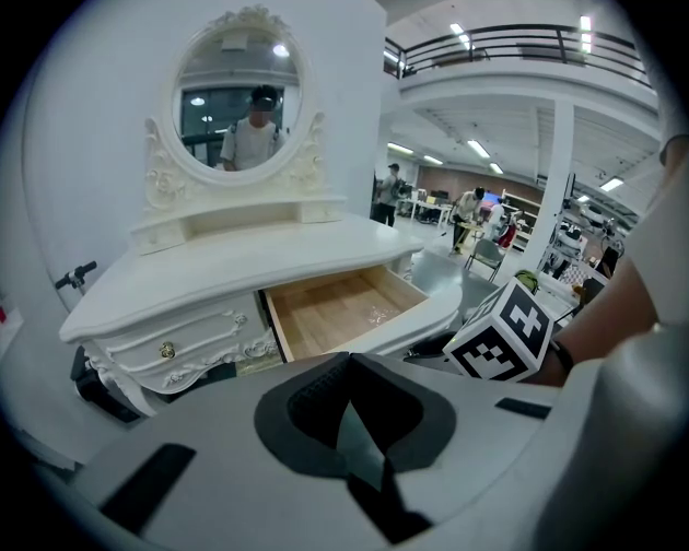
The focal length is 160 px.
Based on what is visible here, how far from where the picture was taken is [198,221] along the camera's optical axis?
0.428 m

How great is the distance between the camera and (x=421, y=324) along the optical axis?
24.6cm

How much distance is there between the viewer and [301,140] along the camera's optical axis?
0.487 m

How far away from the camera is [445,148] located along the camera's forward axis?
3.447 meters

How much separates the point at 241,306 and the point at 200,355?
15.8 centimetres

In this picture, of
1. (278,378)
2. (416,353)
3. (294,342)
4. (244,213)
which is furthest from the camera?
(244,213)

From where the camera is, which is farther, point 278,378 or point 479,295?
point 479,295

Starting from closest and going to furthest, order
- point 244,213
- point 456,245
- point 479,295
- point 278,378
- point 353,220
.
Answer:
point 278,378
point 244,213
point 353,220
point 479,295
point 456,245

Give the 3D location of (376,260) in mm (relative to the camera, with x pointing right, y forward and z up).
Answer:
(74, 374, 34)

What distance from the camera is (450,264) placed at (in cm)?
229.2

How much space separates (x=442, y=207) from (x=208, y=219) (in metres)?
5.259

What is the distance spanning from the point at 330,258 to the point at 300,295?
164 millimetres

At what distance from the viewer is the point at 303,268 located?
307mm

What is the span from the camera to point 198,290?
0.221 metres

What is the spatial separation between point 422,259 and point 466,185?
4.207m

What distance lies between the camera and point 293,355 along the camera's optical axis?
0.966 feet

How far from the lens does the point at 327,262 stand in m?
0.327

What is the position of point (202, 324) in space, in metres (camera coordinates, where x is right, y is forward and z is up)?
(-0.267, 0.252, -0.093)

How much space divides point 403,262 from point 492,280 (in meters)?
2.654

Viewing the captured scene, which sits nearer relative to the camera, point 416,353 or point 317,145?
point 416,353

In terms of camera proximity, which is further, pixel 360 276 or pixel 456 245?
pixel 456 245

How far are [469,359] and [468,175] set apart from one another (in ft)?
20.908

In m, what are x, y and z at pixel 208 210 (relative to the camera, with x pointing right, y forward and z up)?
(-0.386, 0.374, 0.183)
